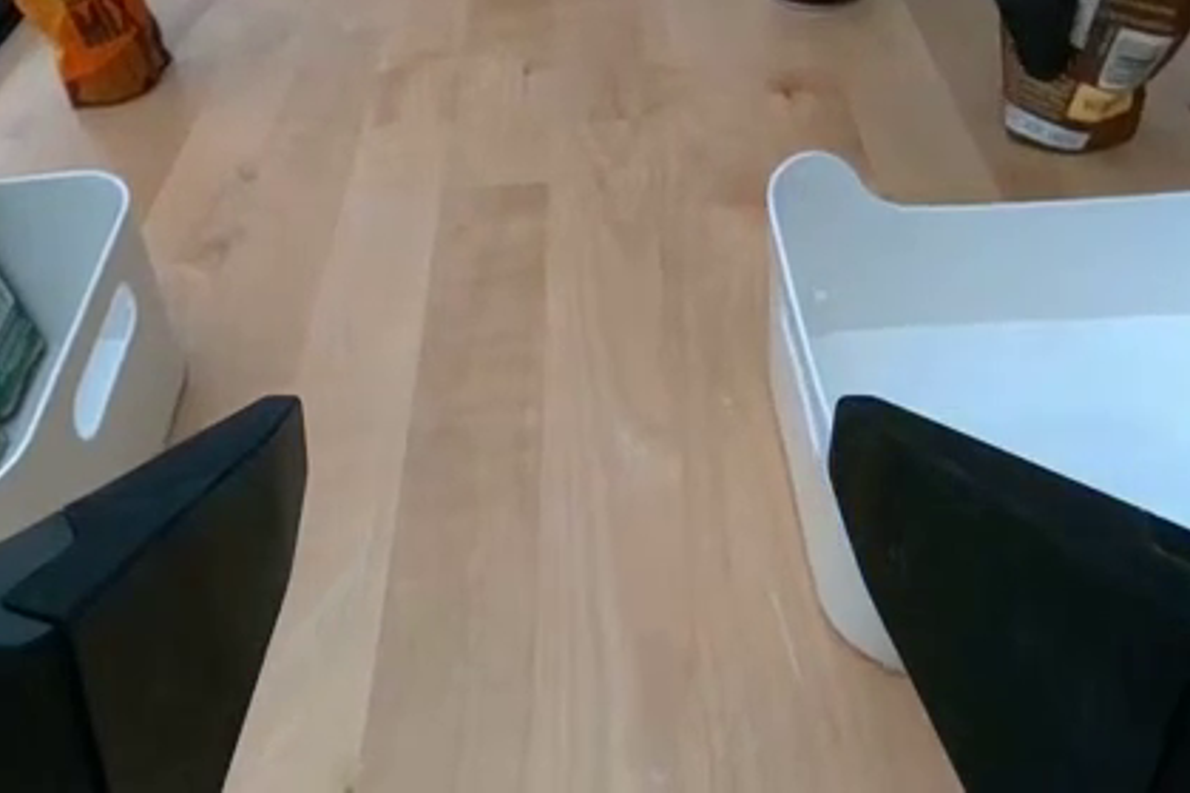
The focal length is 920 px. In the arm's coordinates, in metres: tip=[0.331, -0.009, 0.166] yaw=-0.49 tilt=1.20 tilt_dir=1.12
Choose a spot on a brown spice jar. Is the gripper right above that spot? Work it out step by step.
Brown spice jar: at (1103, 24)
Where the gripper would land: below the picture
Offset right in the picture ≈ 0.219 m
Offset up in the picture ≈ 0.261 m
Picture right, in the arm's axes = (cos(yaw), sin(yaw)) = (cos(-0.49), sin(-0.49)) = (0.882, -0.471)
Picture up, in the arm's axes = (-sin(yaw), cos(yaw)) = (0.471, 0.882)
Move = offset right × picture right + offset up × picture up = 0.219 × (0.882, -0.471) + 0.261 × (0.471, 0.882) = (0.316, 0.127) m
Target = tip + move = (0.331, -0.009) + (0.316, 0.127) = (0.647, 0.118) m
Distance to move = √(0.316² + 0.127²) = 0.341 m
Lined up (within 0.02 m)? 0.341 ≥ 0.02, so no
